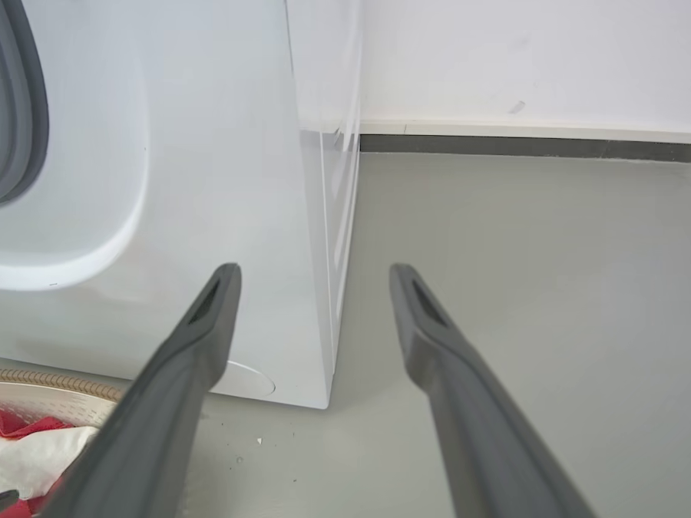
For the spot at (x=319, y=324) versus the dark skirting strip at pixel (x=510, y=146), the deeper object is the dark skirting strip at pixel (x=510, y=146).
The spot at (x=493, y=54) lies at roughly 69.2 centimeters from the camera.
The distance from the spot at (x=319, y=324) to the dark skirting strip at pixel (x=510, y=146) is 69.1 centimeters.
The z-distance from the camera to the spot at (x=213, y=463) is 43.8 centimeters.
